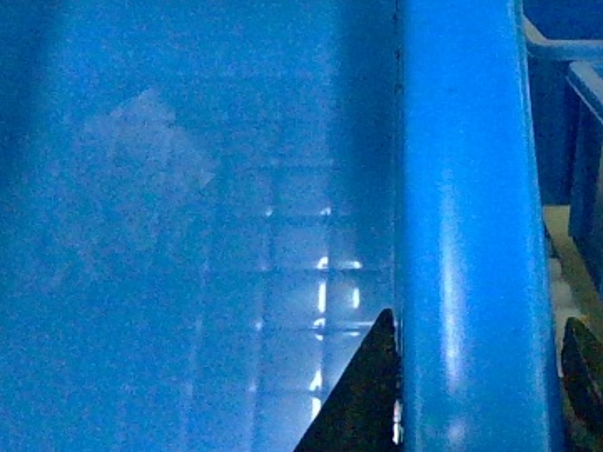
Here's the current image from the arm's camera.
<question>Give the depth of point (151,434) relative to the camera. [millimeters]</question>
<answer>The estimated depth of point (151,434) from the camera is 238mm.</answer>
<question>Give the depth of point (550,169) relative to the camera. [millimeters]</question>
<answer>The estimated depth of point (550,169) from the camera is 600mm.</answer>
<question>Give the depth of point (570,75) relative to the camera. [millimeters]</question>
<answer>The estimated depth of point (570,75) from the camera is 553mm.</answer>
<question>Give the depth of point (111,329) relative to the camera. [millimeters]</question>
<answer>The estimated depth of point (111,329) from the camera is 252mm.</answer>
<question>Give the depth of point (162,60) relative to the camera. [millimeters]</question>
<answer>The estimated depth of point (162,60) from the camera is 292mm.</answer>
